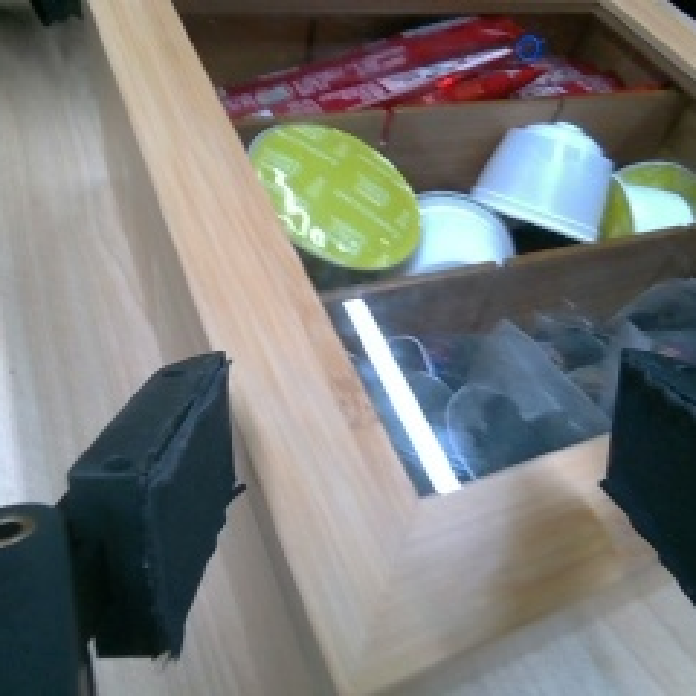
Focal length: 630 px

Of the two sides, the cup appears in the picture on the right.
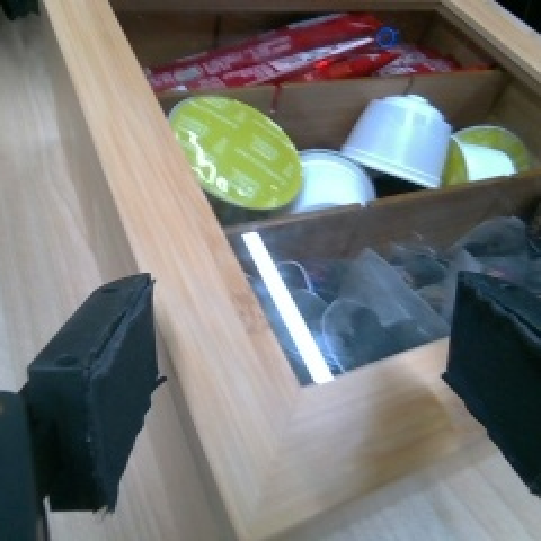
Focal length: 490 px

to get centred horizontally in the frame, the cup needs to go left.
